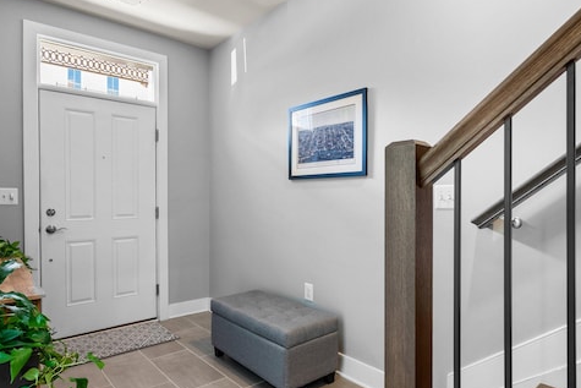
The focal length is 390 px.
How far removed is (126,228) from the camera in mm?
3405

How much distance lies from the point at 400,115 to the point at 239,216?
5.91ft

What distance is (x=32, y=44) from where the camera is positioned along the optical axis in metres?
2.97

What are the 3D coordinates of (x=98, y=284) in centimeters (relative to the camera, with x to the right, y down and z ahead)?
(-161, 76, 325)

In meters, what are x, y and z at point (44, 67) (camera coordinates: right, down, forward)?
(-1.91, -0.98, 3.08)

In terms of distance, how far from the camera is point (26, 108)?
9.66ft

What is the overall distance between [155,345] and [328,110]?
218cm

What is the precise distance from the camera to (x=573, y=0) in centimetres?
158

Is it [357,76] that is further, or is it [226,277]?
[226,277]

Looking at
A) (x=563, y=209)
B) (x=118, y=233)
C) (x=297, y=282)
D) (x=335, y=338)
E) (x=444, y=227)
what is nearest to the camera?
(x=563, y=209)

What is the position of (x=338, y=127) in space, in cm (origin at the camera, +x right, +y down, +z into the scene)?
(31, -43, 253)

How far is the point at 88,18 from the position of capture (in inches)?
127

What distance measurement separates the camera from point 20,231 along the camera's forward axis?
2.91 m

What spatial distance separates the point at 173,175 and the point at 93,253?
0.97 metres

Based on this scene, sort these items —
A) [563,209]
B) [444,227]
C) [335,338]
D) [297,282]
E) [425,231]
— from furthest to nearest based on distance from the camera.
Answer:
[297,282], [335,338], [444,227], [563,209], [425,231]

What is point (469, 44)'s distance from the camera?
189cm

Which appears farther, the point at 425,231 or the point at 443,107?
the point at 443,107

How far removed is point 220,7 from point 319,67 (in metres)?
1.04

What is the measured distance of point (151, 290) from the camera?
353 centimetres

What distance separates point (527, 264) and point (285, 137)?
6.10 ft

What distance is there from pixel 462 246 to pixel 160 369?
80.9 inches

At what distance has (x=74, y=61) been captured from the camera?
3218mm
